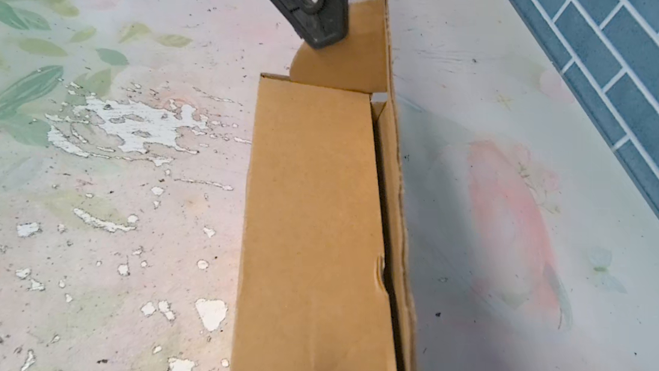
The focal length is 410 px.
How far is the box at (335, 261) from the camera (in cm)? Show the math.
Physical size ≈ 5.3 cm
Opposite edges: (240, 265), (405, 259)
Apparent size = √((405 − 240)² + (265 − 259)²) = 165 px
Depth = focal length × physical size / apparent size = 410 × 5.3 / 165 = 13.2 cm
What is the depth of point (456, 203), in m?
0.372
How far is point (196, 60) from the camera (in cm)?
37.1
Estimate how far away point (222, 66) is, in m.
0.376
